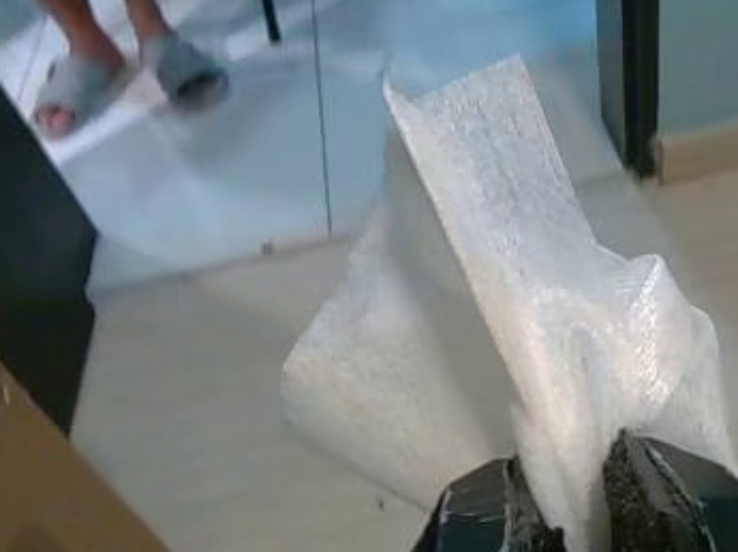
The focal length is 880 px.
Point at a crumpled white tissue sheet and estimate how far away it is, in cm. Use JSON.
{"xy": [486, 287], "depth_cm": 9.8}
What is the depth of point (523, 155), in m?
0.114
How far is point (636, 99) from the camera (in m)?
1.080
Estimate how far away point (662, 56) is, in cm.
102.3
